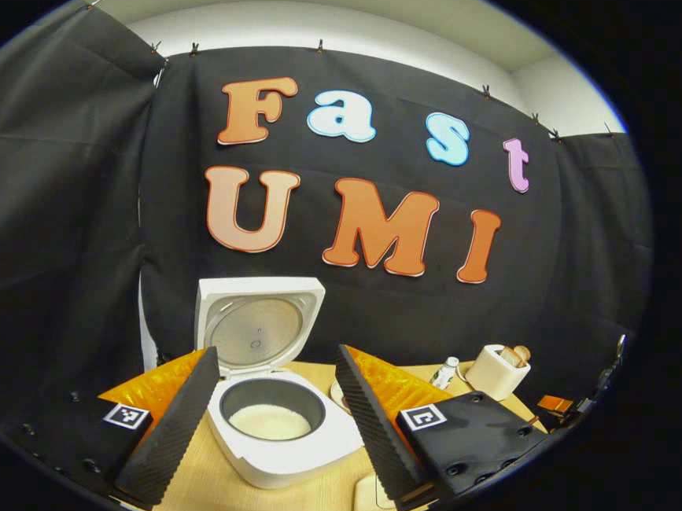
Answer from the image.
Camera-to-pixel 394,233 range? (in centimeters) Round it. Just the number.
81

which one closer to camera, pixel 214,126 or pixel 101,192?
pixel 101,192

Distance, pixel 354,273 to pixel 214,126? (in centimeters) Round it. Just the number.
76

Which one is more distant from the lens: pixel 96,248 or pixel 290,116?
pixel 290,116

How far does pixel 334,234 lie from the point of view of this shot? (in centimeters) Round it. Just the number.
80

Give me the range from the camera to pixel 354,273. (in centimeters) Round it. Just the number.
83

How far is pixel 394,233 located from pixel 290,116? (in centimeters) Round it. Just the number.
56

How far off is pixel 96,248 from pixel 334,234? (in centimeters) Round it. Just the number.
78

